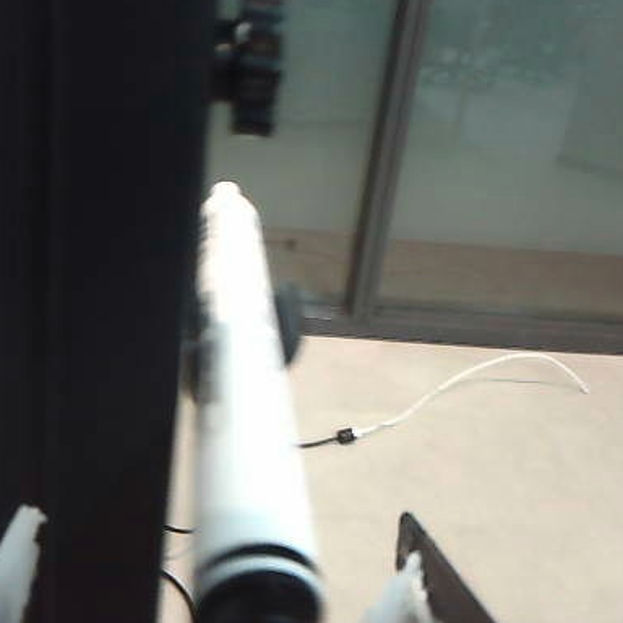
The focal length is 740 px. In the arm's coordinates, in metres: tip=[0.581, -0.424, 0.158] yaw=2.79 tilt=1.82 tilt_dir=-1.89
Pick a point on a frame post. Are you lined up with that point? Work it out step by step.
Frame post: pixel (86, 208)
Spot straight below the gripper: (219, 523)
Error right in the image ≈ -0.025 m
Error up in the image ≈ 0.019 m
Image right, in the arm's axes = (cos(yaw), sin(yaw)) = (cos(2.79), sin(2.79)) = (-0.939, 0.344)
Image up, in the arm's axes = (-sin(yaw), cos(yaw)) = (-0.344, -0.939)
Move = error right · image right + error up · image up = -0.025 · (-0.939, 0.344) + 0.019 · (-0.344, -0.939) = (0.017, -0.026) m
Target = tip + move = (0.581, -0.424) + (0.017, -0.026) = (0.598, -0.450) m
Length of the move = √(0.017² + (-0.026)²) = 0.031 m
Lined up (within 0.02 m)? 0.031 ≥ 0.02, so no
